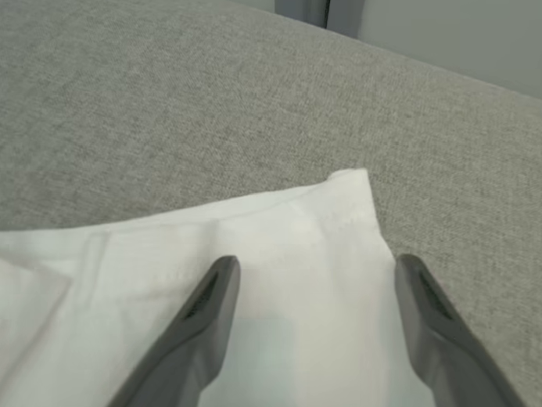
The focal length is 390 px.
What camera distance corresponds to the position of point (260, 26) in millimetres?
154

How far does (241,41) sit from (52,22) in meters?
0.07

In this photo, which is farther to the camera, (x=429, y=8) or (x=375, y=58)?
(x=429, y=8)

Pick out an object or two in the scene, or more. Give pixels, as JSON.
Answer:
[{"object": "sleeve", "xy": [122, 286]}]

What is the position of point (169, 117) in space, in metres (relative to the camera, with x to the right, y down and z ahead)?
(-0.032, -0.027, 0.129)

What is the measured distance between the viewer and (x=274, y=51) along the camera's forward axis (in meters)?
0.15

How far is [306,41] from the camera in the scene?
0.492 feet

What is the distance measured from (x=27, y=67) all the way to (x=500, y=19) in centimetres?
44.9

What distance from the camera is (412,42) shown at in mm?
473

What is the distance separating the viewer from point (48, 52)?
0.478ft

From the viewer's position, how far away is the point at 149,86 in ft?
0.45

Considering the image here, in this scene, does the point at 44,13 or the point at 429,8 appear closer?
the point at 44,13

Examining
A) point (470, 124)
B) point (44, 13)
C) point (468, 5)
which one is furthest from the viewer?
point (468, 5)

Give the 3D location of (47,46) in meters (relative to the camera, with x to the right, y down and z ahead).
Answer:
(-0.078, -0.055, 0.147)

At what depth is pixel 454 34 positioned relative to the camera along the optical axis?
1.453ft

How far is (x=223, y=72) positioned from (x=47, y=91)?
5.7cm

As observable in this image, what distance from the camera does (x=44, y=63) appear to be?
143mm

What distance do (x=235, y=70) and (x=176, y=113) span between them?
0.03 m
